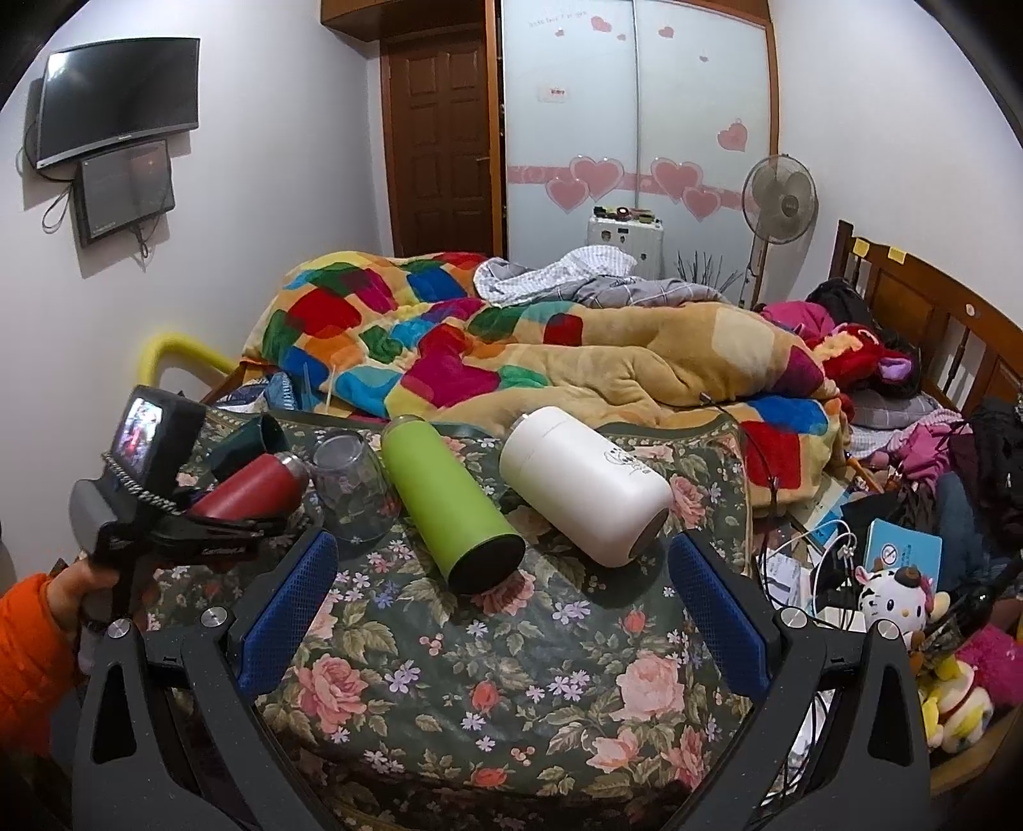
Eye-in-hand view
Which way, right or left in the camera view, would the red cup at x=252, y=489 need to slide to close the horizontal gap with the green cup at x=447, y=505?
Right
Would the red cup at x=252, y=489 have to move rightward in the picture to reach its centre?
Yes
